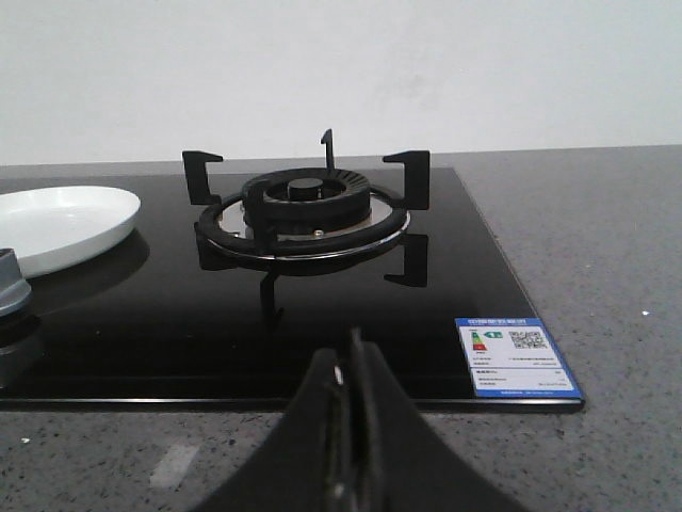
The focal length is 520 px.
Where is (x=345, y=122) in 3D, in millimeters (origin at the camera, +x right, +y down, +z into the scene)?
(11, -162, 702)

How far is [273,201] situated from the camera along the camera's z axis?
0.407m

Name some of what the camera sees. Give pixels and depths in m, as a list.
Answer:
- blue label (517, 357): 0.262 m

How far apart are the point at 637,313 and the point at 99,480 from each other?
0.293m

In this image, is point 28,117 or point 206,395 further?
point 28,117

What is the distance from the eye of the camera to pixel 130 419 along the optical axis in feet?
0.793

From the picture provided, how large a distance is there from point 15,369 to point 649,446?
300mm

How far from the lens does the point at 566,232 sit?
1.404 feet

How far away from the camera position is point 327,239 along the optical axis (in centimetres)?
38.6

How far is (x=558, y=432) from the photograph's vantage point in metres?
0.224

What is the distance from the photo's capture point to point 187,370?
267 millimetres

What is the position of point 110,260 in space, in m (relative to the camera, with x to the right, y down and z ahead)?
(-0.171, 0.013, 0.396)

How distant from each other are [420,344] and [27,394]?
196 mm

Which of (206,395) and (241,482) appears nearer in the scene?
(241,482)

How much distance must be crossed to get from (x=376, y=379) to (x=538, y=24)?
66.9 cm

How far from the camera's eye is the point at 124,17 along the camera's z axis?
65.5 centimetres

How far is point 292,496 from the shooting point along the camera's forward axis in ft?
0.198

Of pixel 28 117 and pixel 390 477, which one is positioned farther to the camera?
pixel 28 117
